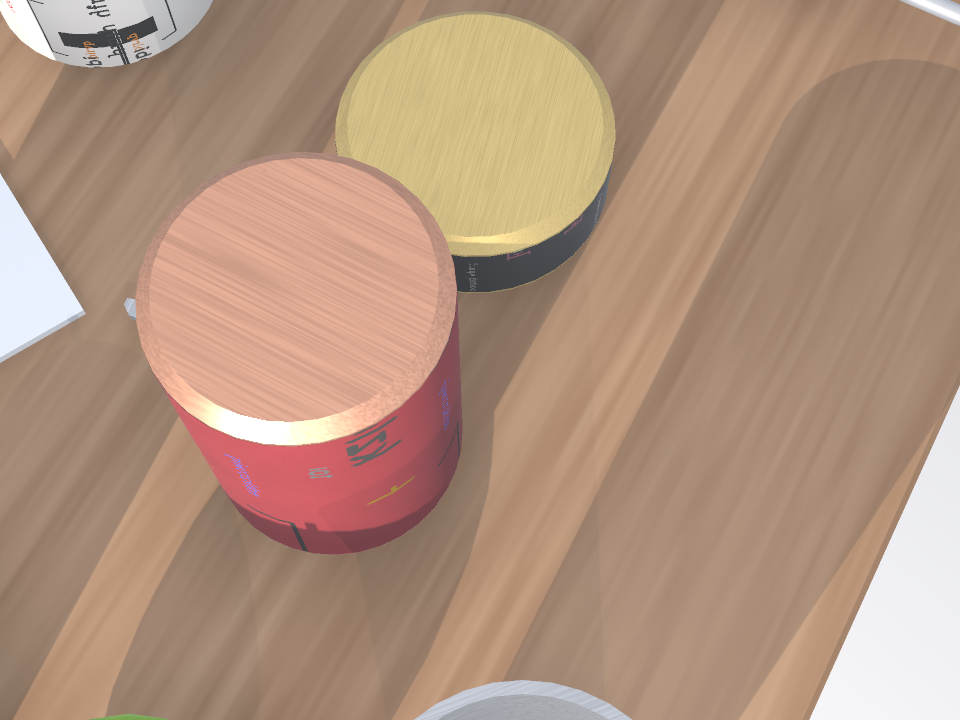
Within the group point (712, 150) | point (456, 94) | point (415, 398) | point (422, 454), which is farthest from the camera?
point (712, 150)

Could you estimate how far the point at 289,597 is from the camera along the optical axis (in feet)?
1.332

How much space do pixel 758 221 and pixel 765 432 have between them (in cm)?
7.1

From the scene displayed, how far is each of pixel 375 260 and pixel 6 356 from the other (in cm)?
16.4

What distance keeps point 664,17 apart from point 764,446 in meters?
0.154

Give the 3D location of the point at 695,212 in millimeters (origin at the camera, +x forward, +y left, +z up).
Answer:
(451, -69, 47)

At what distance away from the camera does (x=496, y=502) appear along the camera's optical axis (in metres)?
0.416

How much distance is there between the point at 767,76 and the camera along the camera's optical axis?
470mm

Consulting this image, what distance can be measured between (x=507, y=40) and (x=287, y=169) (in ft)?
0.416

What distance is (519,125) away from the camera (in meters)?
0.423

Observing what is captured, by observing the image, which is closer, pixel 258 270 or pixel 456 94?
pixel 258 270

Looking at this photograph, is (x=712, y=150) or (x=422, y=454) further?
(x=712, y=150)

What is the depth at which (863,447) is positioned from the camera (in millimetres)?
422

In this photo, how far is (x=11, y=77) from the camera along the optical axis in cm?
47.0

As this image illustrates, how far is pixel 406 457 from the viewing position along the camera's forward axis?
349 millimetres

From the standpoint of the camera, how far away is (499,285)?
43.3 centimetres

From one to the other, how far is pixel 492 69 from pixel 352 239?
0.125m

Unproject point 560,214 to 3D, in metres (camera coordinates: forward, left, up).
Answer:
(0.413, -0.024, 0.043)

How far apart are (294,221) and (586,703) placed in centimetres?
12.7

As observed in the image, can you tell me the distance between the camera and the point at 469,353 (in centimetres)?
43.4

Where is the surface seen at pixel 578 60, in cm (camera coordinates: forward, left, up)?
(43.1, -3.0, 9.2)

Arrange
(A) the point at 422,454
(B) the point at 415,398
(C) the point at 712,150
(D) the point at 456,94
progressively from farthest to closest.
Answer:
(C) the point at 712,150 → (D) the point at 456,94 → (A) the point at 422,454 → (B) the point at 415,398
